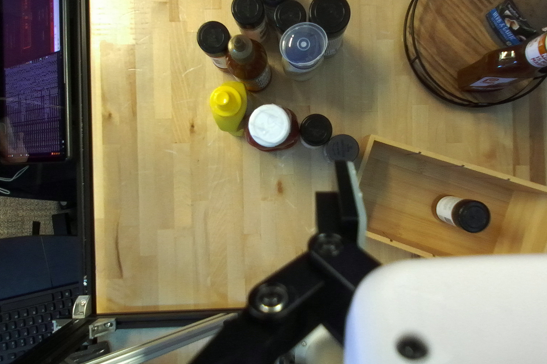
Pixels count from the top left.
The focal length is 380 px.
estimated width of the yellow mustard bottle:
4.5 cm
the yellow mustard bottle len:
6.9 cm
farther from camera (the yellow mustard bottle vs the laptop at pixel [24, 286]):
the laptop
